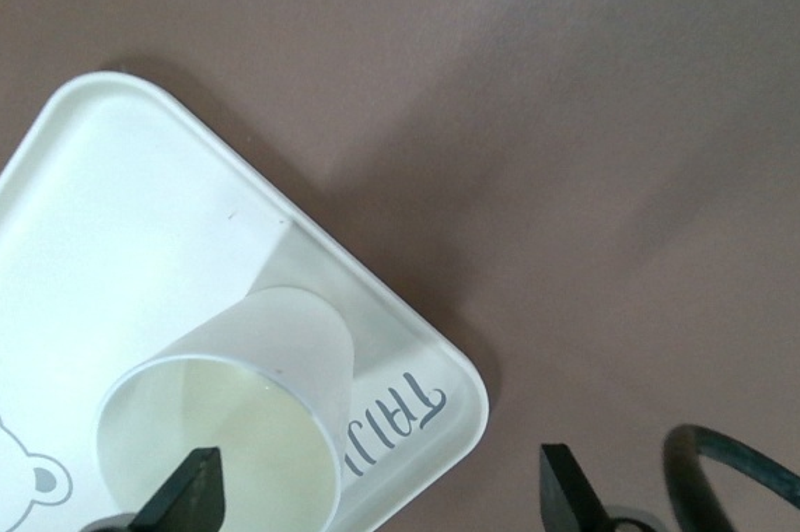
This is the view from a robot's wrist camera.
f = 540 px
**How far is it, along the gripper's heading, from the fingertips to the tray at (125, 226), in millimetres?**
about 72 millimetres

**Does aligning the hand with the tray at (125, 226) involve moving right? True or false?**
false

